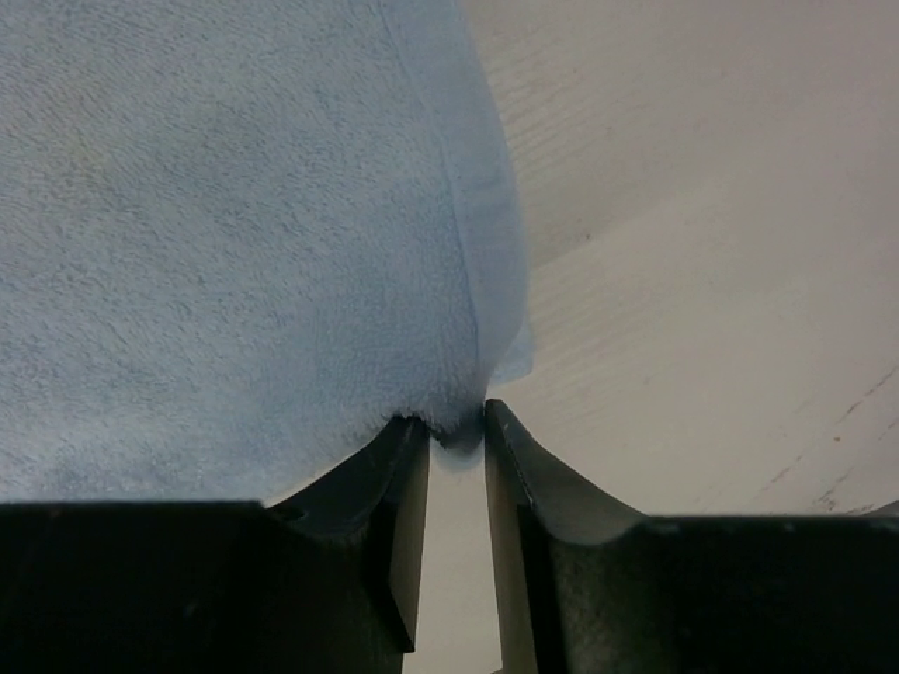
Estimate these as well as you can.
Question: The light blue towel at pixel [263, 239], left of the hand or right of it?
Answer: Left, I think.

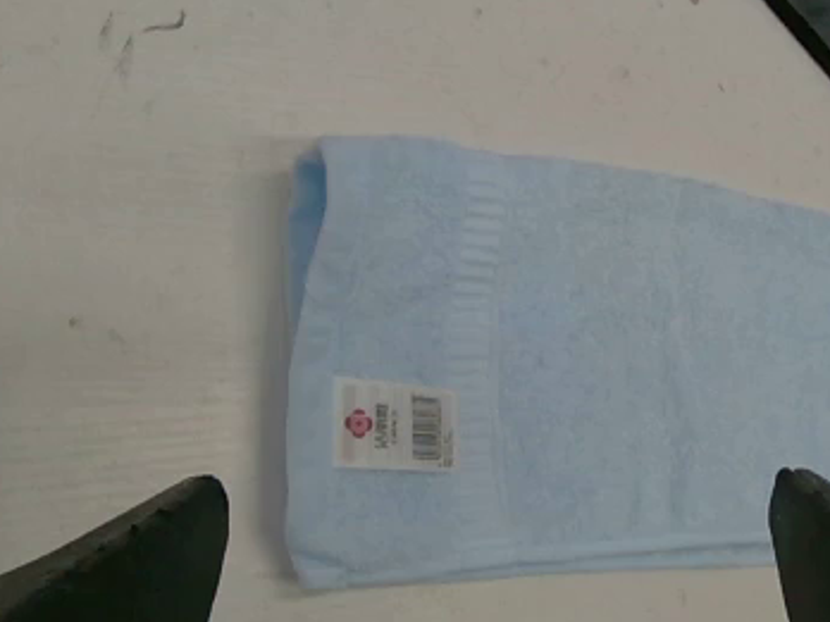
Question: The white care tag, left of the hand or right of it?
Answer: Left, I think.

